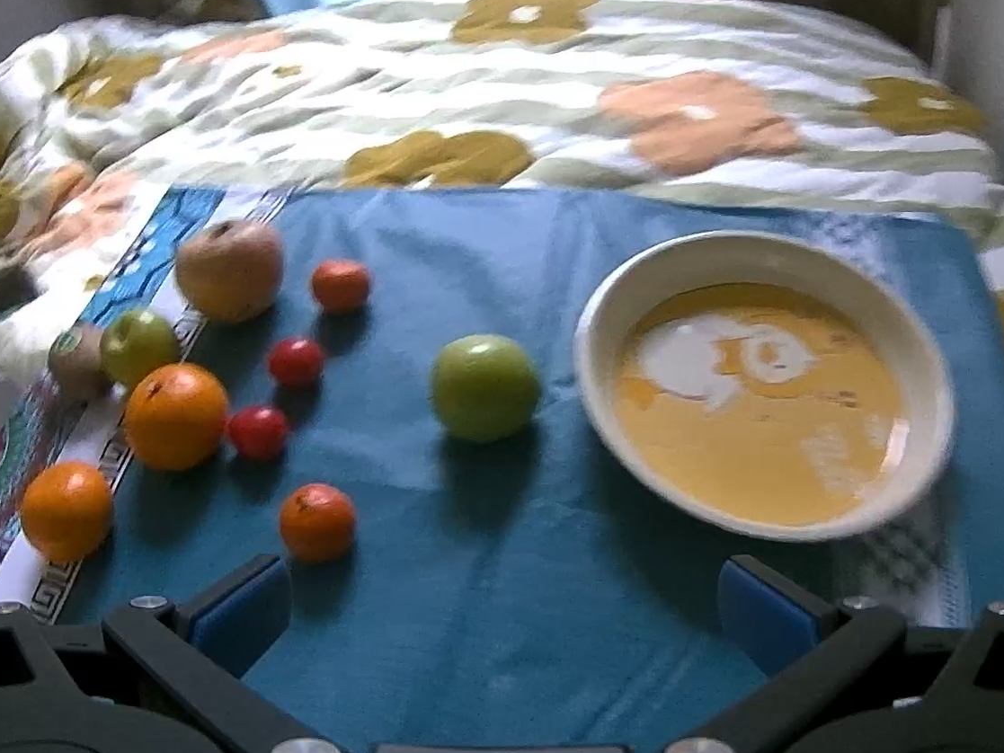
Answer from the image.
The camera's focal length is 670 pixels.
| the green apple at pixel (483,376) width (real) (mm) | 52 |
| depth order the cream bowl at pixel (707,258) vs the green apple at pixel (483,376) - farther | cream bowl |
